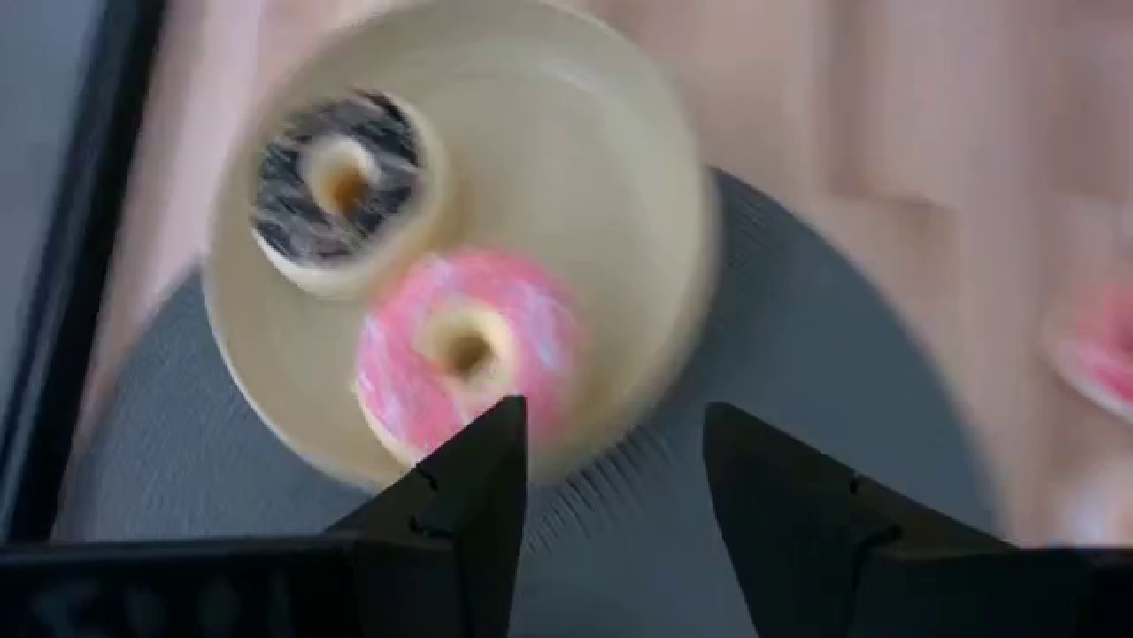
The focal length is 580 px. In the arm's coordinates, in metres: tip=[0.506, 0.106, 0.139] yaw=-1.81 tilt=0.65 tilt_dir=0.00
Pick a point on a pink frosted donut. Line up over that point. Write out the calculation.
Pink frosted donut: pixel (470, 334)
Spot straight below the gripper: (653, 455)
Offset right in the picture ≈ -0.060 m
Offset up in the picture ≈ 0.041 m
Picture right, in the arm's axes = (cos(yaw), sin(yaw)) = (cos(-1.81), sin(-1.81)) = (-0.237, -0.972)
Picture up, in the arm's axes = (-sin(yaw), cos(yaw)) = (0.972, -0.237)
Move = offset right × picture right + offset up × picture up = -0.060 × (-0.237, -0.972) + 0.041 × (0.972, -0.237) = (0.054, 0.049) m
Goal = tip + move = (0.506, 0.106) + (0.054, 0.049) = (0.560, 0.155) m
Distance to move = √(0.054² + 0.049²) = 0.073 m
Already lined up (within 0.02 m)? 0.073 ≥ 0.02, so no
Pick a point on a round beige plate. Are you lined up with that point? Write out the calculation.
Round beige plate: pixel (549, 103)
Spot straight below the gripper: (653, 455)
Offset right in the picture ≈ -0.036 m
Offset up in the picture ≈ 0.144 m
Picture right, in the arm's axes = (cos(yaw), sin(yaw)) = (cos(-1.81), sin(-1.81)) = (-0.237, -0.972)
Picture up, in the arm's axes = (-sin(yaw), cos(yaw)) = (0.972, -0.237)
Move = offset right × picture right + offset up × picture up = -0.036 × (-0.237, -0.972) + 0.144 × (0.972, -0.237) = (0.148, 0.001) m
Goal = tip + move = (0.506, 0.106) + (0.148, 0.001) = (0.654, 0.107) m
Distance to move = √(0.148² + 0.001²) = 0.148 m
Lined up (within 0.02 m)? 0.148 ≥ 0.02, so no
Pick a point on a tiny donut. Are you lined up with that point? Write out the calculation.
Tiny donut: pixel (351, 186)
Spot straight below the gripper: (653, 455)
Offset right in the picture ≈ -0.111 m
Offset up in the picture ≈ 0.102 m
Picture right, in the arm's axes = (cos(yaw), sin(yaw)) = (cos(-1.81), sin(-1.81)) = (-0.237, -0.972)
Picture up, in the arm's axes = (-sin(yaw), cos(yaw)) = (0.972, -0.237)
Move = offset right × picture right + offset up × picture up = -0.111 × (-0.237, -0.972) + 0.102 × (0.972, -0.237) = (0.125, 0.084) m
Goal = tip + move = (0.506, 0.106) + (0.125, 0.084) = (0.631, 0.190) m
Distance to move = √(0.125² + 0.084²) = 0.151 m
Lined up (within 0.02 m)? 0.151 ≥ 0.02, so no
